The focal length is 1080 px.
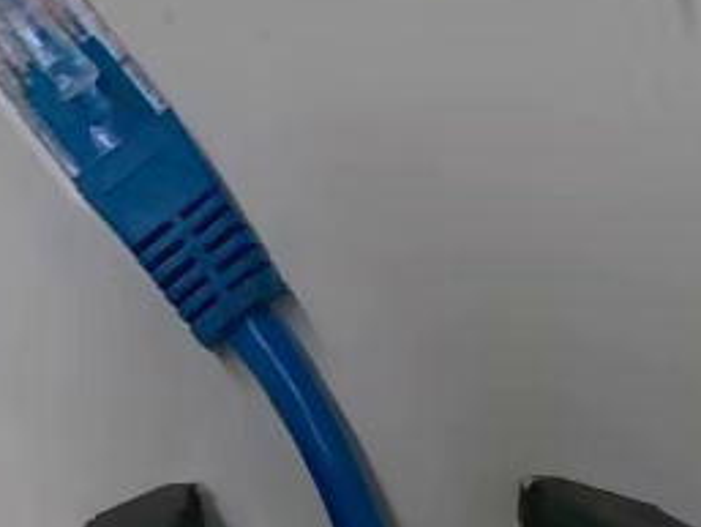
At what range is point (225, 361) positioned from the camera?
0.11 meters

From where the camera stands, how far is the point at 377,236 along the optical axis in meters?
0.11

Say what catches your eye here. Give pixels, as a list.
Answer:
- blue ethernet cable (342, 498)

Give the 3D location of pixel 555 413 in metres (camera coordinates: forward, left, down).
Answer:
(0.110, -0.021, 0.015)

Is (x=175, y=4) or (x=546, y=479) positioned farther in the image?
(x=175, y=4)

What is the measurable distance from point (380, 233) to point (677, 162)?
3.2 cm

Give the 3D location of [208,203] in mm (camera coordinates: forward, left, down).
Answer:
(109, 14, -6)

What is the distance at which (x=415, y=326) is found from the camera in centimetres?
11.0

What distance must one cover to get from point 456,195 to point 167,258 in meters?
0.03

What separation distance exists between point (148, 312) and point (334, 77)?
1.21 inches

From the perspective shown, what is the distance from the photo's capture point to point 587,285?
0.11 meters

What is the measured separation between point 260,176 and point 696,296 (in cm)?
4.7

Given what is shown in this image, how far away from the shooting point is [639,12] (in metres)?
0.12

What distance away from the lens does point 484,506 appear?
4.19 inches

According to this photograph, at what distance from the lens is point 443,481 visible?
10.7 cm

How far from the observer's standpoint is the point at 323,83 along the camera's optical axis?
0.375 ft
